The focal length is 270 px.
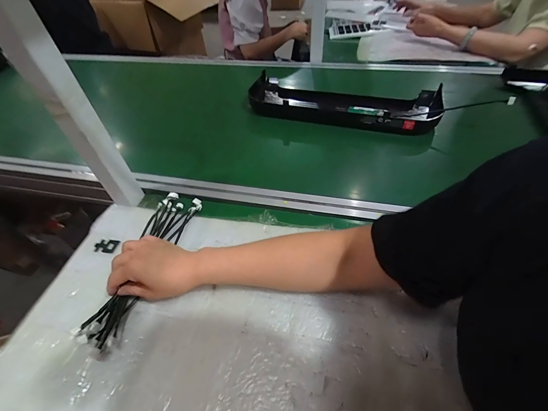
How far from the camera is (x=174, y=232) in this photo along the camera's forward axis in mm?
461

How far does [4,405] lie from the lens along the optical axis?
307mm

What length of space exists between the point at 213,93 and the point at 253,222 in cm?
71.7

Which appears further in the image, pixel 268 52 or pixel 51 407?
pixel 268 52

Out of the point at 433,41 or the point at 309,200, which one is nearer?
the point at 309,200

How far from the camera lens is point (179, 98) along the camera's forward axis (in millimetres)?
1057

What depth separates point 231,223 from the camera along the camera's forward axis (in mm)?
471

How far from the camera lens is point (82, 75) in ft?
3.680

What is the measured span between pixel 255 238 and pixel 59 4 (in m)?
1.829

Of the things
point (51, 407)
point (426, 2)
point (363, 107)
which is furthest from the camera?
point (426, 2)

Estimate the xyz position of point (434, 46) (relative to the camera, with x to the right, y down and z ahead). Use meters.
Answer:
(0.574, -0.568, 0.959)

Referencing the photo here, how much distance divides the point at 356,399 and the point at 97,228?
47.8 cm

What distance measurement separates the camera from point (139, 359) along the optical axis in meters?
0.331

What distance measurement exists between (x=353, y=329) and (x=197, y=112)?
0.994 metres

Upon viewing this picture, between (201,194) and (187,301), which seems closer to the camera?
(187,301)

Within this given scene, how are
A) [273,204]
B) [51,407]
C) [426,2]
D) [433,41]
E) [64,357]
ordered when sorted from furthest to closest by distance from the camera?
[426,2] > [433,41] > [273,204] > [64,357] > [51,407]

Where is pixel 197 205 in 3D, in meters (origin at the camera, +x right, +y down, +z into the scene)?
(-0.139, 0.000, 0.491)

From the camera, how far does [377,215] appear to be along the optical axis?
47.3 centimetres

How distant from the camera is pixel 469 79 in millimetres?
811

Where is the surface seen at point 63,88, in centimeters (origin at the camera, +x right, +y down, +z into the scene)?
(-28.0, -15.6, 35.8)

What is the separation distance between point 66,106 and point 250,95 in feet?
1.459

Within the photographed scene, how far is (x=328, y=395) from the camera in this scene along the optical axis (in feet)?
0.981

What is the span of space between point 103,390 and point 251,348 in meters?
0.175
